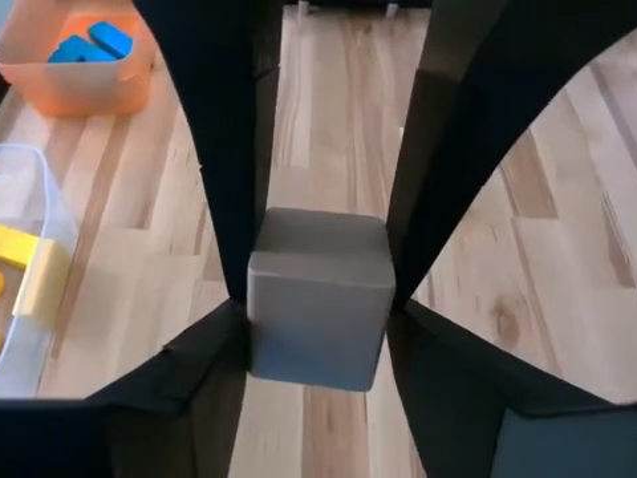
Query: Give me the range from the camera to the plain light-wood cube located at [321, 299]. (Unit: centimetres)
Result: ~9.1 centimetres
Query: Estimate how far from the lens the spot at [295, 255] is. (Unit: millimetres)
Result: ~92 millimetres
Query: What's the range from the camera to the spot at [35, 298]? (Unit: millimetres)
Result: ~279 millimetres
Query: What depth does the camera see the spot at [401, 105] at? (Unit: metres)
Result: ~0.446 metres
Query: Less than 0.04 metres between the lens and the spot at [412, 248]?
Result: no
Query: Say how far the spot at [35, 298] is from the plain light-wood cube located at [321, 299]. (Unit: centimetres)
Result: ~27.2 centimetres
